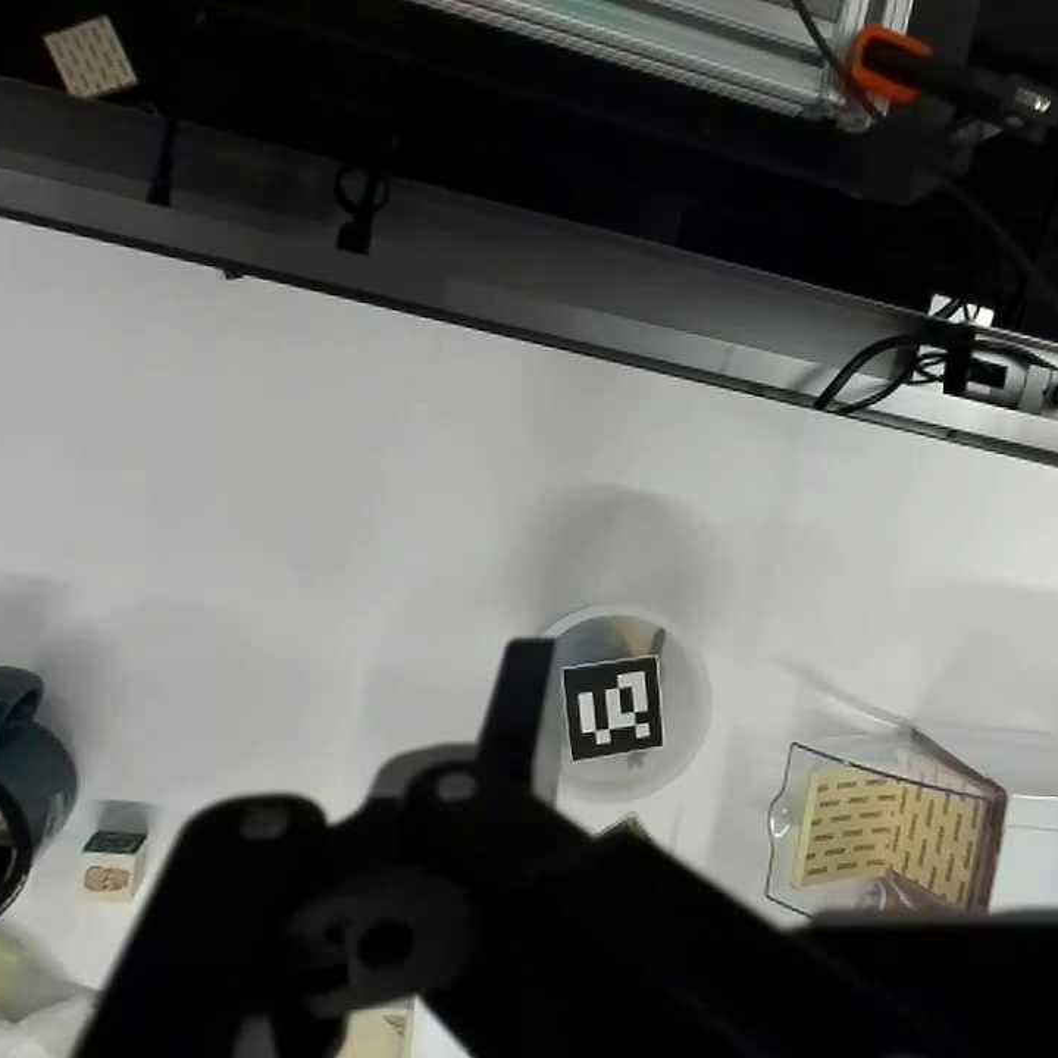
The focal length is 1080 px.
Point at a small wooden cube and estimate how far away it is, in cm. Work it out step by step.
Position in the image: (113, 850)
Edges: (106, 900), (115, 830)
Size in pixels = √((115 - 106)² + (900 - 830)²) = 71 px
Real size ≈ 4.0 cm
Depth = focal length × real size / size in pixels = 1080 × 4.0 / 71 = 60.8 cm
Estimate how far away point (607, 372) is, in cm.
67.0
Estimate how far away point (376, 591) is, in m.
0.660
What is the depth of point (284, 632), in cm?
65.3
